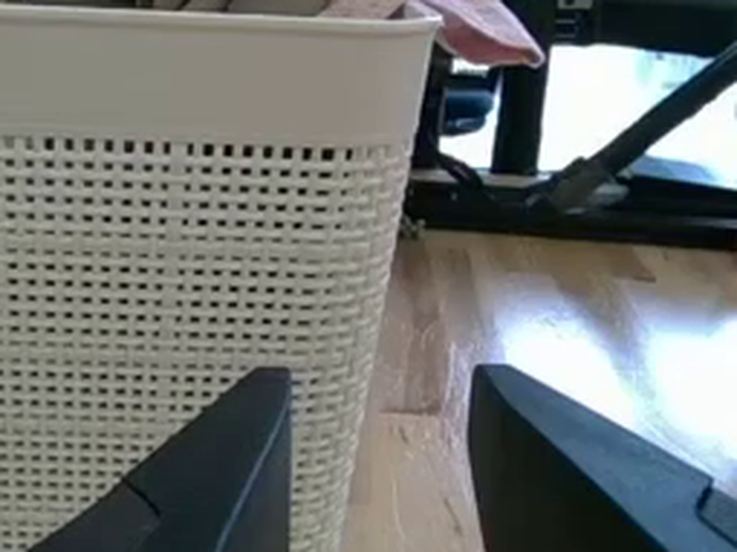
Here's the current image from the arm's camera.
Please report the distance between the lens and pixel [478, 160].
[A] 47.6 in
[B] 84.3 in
A
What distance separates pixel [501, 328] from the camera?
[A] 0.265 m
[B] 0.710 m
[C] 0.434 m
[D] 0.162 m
B
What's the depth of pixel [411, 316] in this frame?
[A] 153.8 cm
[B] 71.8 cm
B
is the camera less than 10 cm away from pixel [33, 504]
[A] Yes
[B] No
B
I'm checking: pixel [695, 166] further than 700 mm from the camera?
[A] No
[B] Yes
B
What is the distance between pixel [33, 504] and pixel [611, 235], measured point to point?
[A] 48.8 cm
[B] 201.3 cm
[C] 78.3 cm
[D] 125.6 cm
C
